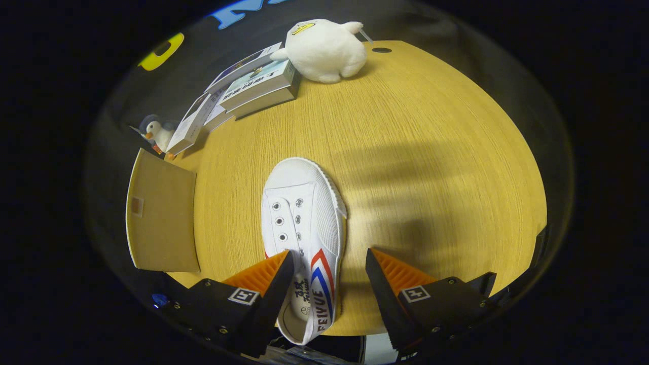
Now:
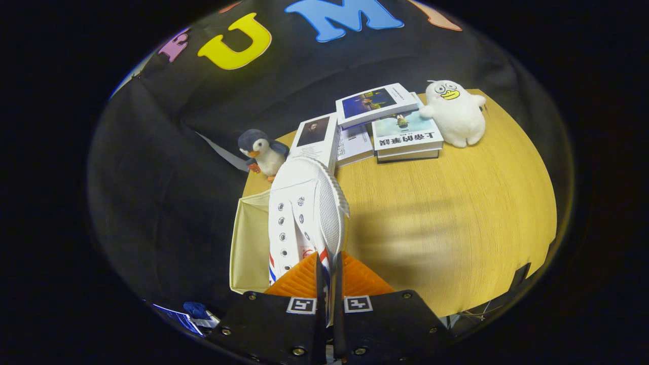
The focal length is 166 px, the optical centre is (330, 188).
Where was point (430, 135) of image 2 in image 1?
[271, 74]
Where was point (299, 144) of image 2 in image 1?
[184, 119]
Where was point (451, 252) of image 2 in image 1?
hidden
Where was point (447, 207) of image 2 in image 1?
[284, 154]
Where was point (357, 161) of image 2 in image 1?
[223, 123]
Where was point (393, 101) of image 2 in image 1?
[257, 56]
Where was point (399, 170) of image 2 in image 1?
[248, 122]
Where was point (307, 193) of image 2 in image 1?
moved
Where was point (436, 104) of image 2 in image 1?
[288, 43]
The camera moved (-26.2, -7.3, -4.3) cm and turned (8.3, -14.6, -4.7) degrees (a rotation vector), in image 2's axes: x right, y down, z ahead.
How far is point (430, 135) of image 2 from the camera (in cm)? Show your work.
In image 1: (271, 74)
Lens distortion: too large to triangulate
Depth by eye ~ 32.4 cm
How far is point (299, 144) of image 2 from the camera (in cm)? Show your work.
In image 1: (184, 119)
Lens distortion: too large to triangulate
Depth by eye ~ 54.5 cm
